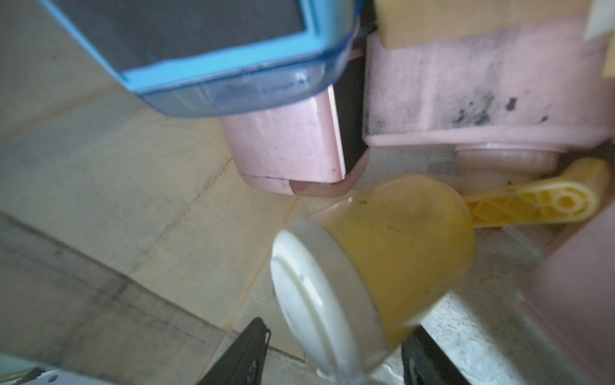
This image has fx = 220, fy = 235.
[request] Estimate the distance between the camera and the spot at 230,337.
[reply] 125 millimeters
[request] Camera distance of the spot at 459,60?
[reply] 73 millimeters
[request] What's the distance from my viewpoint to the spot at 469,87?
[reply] 73 millimeters
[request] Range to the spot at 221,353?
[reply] 120 millimeters
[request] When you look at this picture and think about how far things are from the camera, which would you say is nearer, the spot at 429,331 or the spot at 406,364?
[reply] the spot at 406,364
